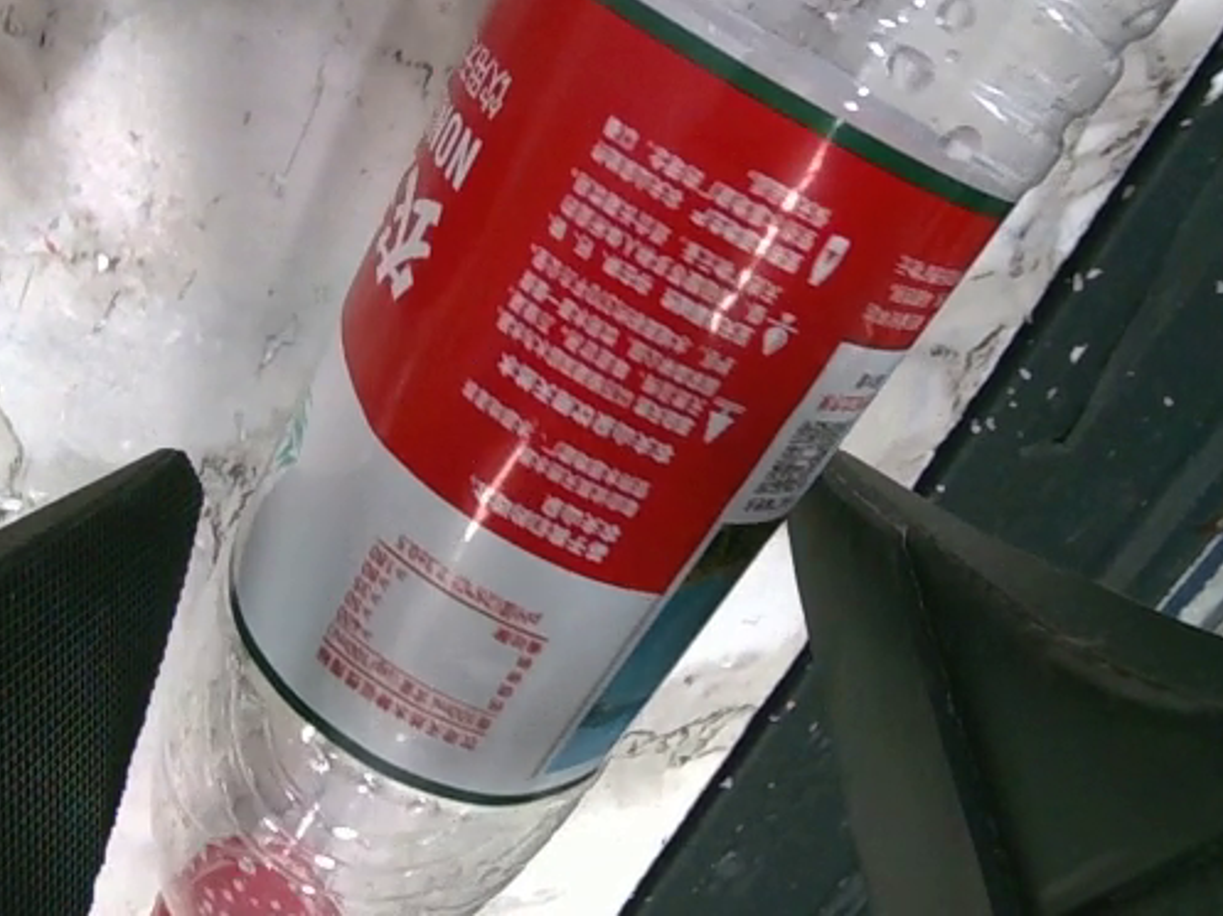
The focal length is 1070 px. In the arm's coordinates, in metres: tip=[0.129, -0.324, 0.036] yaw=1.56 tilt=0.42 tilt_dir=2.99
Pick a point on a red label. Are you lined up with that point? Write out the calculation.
Red label: at (645, 353)
Where the gripper would land: (488, 471)
Offset right in the image ≈ 0.014 m
Offset up in the image ≈ 0.038 m
Image right, in the arm's axes = (cos(yaw), sin(yaw)) = (cos(1.56), sin(1.56)) = (0.011, 1.000)
Image up, in the arm's axes = (-sin(yaw), cos(yaw)) = (-1.000, 0.011)
Move = offset right × image right + offset up × image up = 0.014 × (0.011, 1.000) + 0.038 × (-1.000, 0.011) = (-0.038, 0.014) m
Goal = tip + move = (0.129, -0.324) + (-0.038, 0.014) = (0.091, -0.310) m
Distance to move = √((-0.038)² + 0.014²) = 0.040 m
Lined up (within 0.02 m)? 0.040 ≥ 0.02, so no
